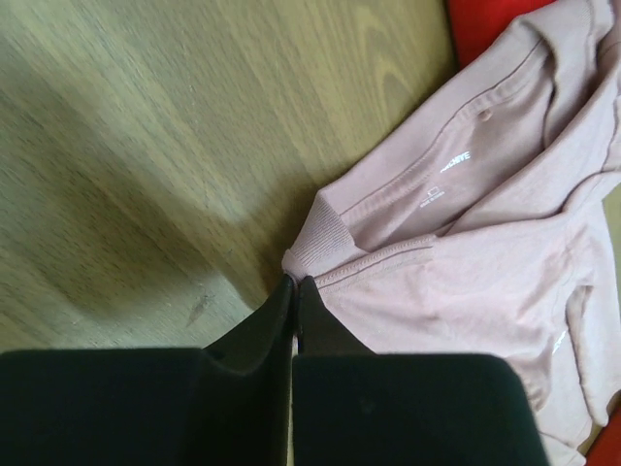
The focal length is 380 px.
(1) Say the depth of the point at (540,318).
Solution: 29.8 centimeters
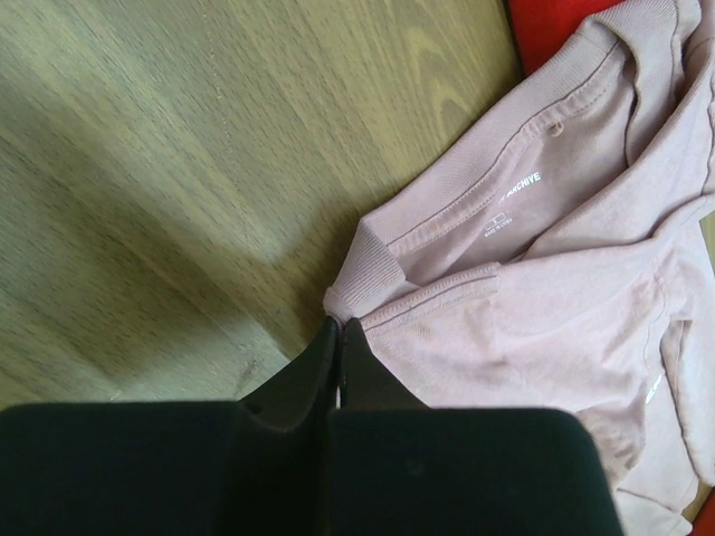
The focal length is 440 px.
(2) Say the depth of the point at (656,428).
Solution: 39.4 centimeters
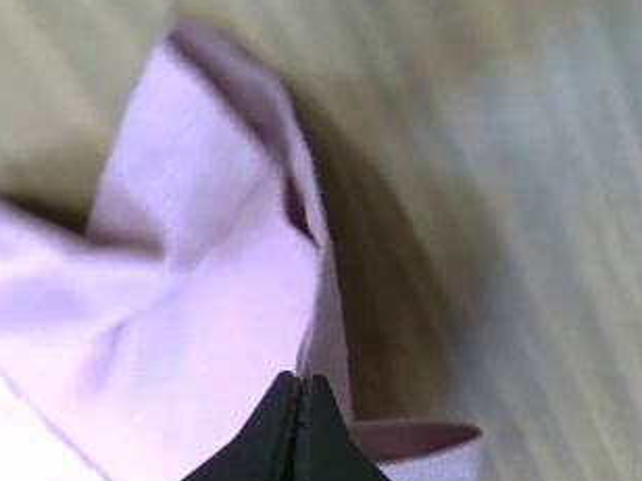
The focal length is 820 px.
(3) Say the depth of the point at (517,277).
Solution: 18.3 centimeters
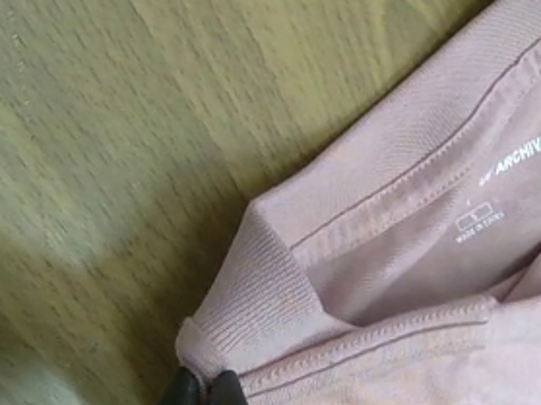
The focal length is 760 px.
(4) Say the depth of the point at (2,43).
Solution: 13.7 centimeters
